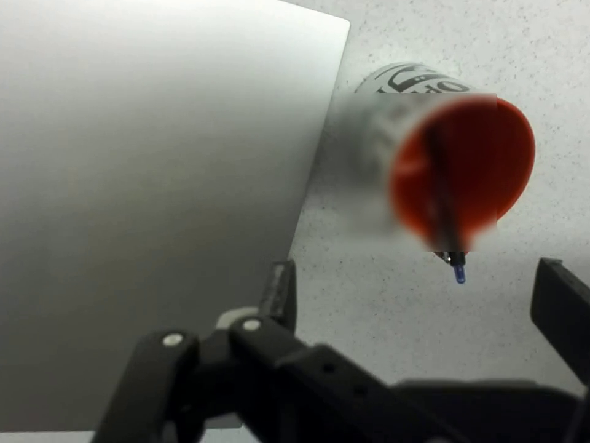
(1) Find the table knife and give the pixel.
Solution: not found
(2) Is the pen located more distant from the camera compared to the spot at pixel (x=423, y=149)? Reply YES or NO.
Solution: NO
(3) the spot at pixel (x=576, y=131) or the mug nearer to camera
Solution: the mug
